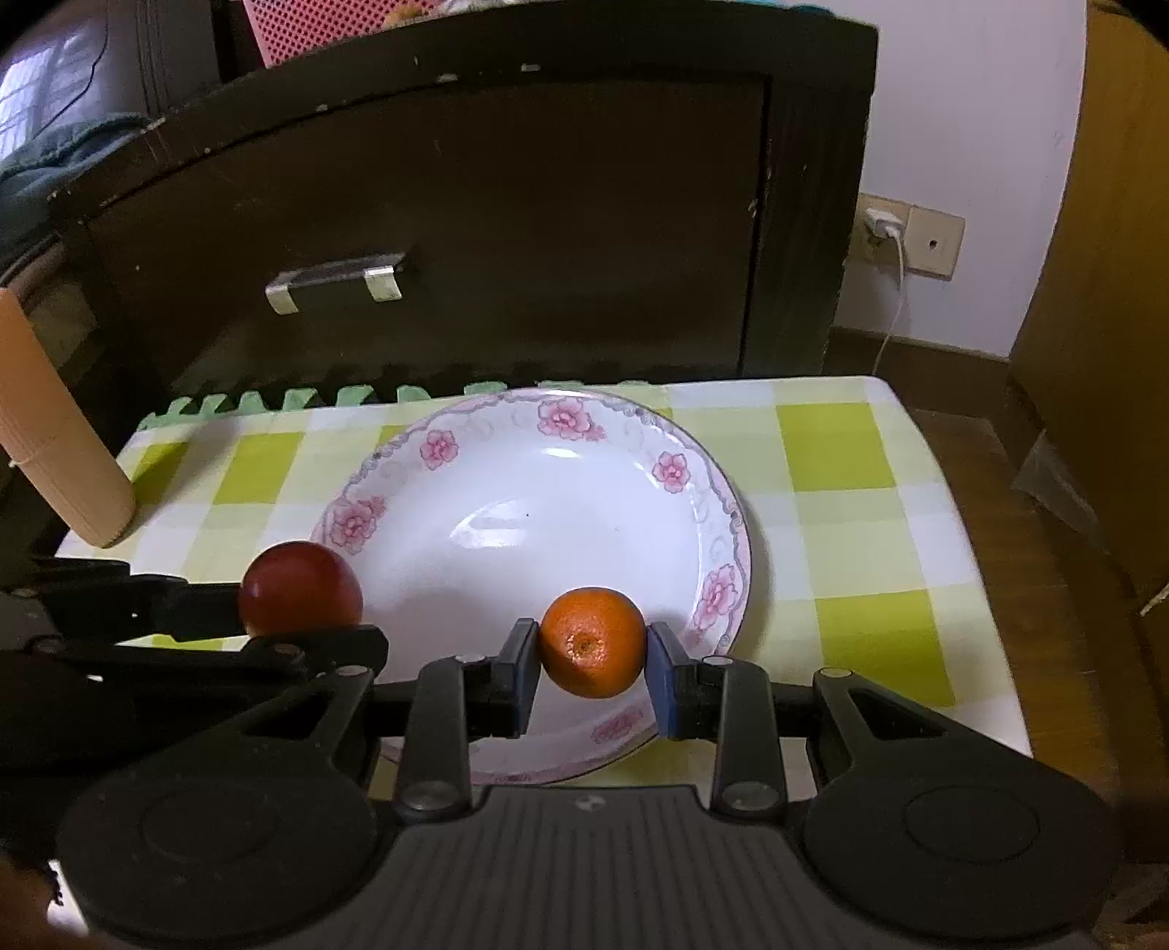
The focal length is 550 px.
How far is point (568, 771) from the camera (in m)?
0.153
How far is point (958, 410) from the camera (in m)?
0.691
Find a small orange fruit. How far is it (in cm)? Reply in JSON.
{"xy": [594, 641], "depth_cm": 13.3}
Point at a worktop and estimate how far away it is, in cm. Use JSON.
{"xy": [840, 468], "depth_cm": 25.0}
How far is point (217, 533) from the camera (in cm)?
26.6
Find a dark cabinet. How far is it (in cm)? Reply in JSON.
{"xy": [475, 220], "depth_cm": 24.1}
